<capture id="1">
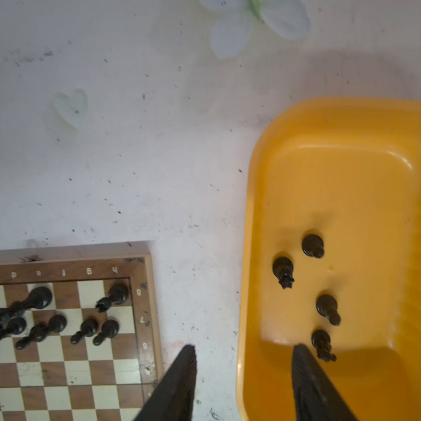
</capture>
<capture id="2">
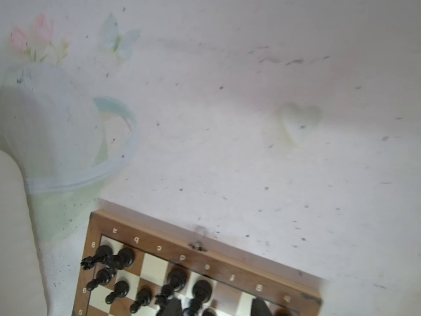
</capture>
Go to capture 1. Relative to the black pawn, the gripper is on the right.
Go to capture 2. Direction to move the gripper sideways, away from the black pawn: right.
